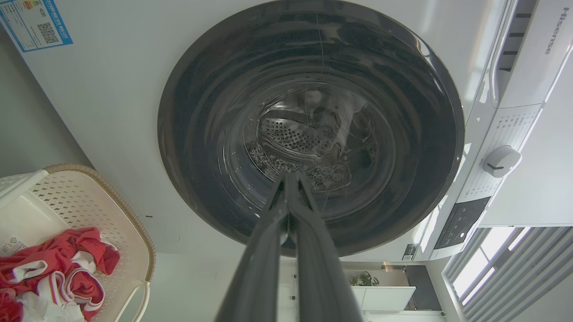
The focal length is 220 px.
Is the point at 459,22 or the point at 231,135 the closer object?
the point at 459,22

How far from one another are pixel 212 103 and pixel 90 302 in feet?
1.320

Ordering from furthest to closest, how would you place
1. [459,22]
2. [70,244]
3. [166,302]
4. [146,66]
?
[166,302] → [70,244] → [146,66] → [459,22]

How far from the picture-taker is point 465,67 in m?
0.258

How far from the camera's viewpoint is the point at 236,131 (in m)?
0.365

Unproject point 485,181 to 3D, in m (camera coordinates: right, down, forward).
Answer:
(0.346, 0.018, 0.373)

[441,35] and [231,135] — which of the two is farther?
[231,135]

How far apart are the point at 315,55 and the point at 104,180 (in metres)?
0.390

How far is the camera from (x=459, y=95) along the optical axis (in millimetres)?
277

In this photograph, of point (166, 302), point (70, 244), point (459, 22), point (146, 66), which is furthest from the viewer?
point (166, 302)

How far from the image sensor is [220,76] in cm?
28.6

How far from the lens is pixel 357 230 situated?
1.487 ft

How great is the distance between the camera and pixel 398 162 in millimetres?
351

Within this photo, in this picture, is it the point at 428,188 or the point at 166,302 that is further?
the point at 166,302

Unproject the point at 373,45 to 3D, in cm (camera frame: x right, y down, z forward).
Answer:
(9.7, -14.2, 24.3)

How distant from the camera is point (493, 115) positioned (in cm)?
29.1

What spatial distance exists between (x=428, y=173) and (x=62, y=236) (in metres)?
0.642

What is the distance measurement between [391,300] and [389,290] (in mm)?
189

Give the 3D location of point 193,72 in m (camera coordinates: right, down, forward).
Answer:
(-0.120, -0.127, 0.278)

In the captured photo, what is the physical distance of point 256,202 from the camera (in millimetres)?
466

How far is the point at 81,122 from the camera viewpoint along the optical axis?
0.375 meters

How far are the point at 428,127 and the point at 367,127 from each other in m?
0.084

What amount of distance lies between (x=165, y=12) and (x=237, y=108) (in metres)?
0.143
